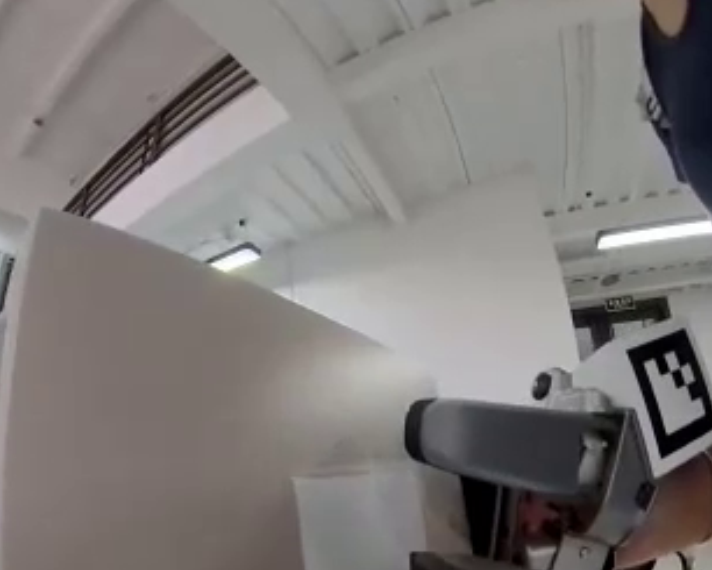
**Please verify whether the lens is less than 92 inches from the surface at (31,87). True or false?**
False.

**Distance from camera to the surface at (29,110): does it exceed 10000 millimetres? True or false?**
False.

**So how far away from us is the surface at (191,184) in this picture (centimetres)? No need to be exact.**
215 centimetres.

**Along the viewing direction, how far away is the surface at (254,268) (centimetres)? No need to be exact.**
343 centimetres.

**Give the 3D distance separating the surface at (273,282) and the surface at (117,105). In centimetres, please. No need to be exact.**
488 centimetres.

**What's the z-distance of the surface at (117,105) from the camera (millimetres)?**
5153 millimetres.

